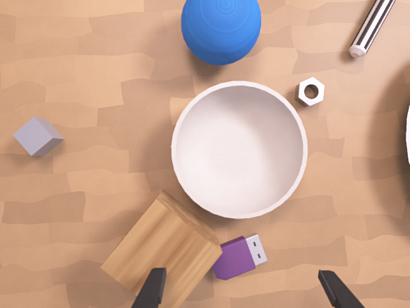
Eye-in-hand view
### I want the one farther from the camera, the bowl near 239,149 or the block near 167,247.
bowl

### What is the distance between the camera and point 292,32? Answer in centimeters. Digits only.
24.2

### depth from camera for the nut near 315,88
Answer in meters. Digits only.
0.238

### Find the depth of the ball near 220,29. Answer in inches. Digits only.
7.3

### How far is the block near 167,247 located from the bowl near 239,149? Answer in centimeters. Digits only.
9.5

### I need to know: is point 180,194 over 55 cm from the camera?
no

